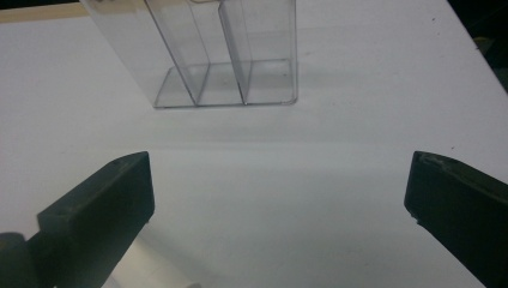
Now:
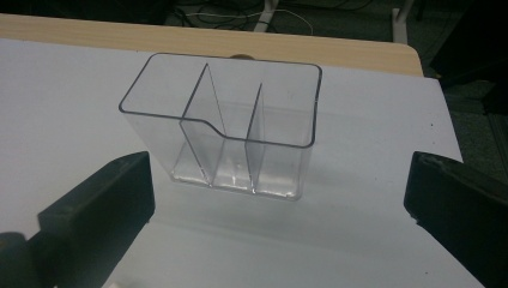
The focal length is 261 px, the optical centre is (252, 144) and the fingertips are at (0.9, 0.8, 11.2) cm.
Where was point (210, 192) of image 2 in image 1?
[198, 113]
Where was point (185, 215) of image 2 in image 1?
[173, 137]
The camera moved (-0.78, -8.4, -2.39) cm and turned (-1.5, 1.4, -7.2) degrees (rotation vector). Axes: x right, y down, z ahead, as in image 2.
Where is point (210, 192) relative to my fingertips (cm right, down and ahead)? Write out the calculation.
Same point in image 1: (198, 113)
Lens distortion: small
Corrected for the turn = (198, 113) rotated by (1.5, -1.4, 7.2) degrees = (196, 99)
Shift in y = 99 − 192 = -93 px
Pixels from centre = 99 − 144 = -45 px
Depth = (focal length × move down − pixels from centre × move ahead) ÷ shift = (261 × (-8.4) − (-45) × (-2.39)) ÷ (-93) = (-2192.4 − 107.55) ÷ (-93) = -2299.95 ÷ (-93) = 24.7 cm
Right of the camera = (x − centre x) × depth ÷ focal length = (210 − 252) × 24.7 ÷ 261 = -4.0 cm
Down from the camera = (y − centre y) × depth ÷ focal length = (192 − 144) × 24.7 ÷ 261 = 4.5 cm
From the fingertips = (right, down, depth) − fingertips = (-4.0, 4.5, 24.7) − (0.9, 0.8, 11.2) = (-4.9, 3.7, 13.5) cm
Between the fingers? no
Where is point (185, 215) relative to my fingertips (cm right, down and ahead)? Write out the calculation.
Same point in image 1: (173, 137)
Lens distortion: small
Corrected for the turn = (173, 137) rotated by (1.5, -1.4, 7.2) degrees = (168, 120)
Shift in y = 120 − 215 = -95 px
Pixels from centre = 120 − 144 = -24 px
Depth = (focal length × move down − pixels from centre × move ahead) ÷ shift = (261 × (-8.4) − (-24) × (-2.39)) ÷ (-95) = (-2192.4 − 57.36) ÷ (-95) = -2249.76 ÷ (-95) = 23.7 cm
Right of the camera = (x − centre x) × depth ÷ focal length = (185 − 252) × 23.7 ÷ 261 = -6.1 cm
Down from the camera = (y − centre y) × depth ÷ focal length = (215 − 144) × 23.7 ÷ 261 = 6.4 cm
From the fingertips = (right, down, depth) − fingertips = (-6.1, 6.4, 23.7) − (0.9, 0.8, 11.2) = (-7.0, 5.6, 12.5) cm
Between the fingers? no
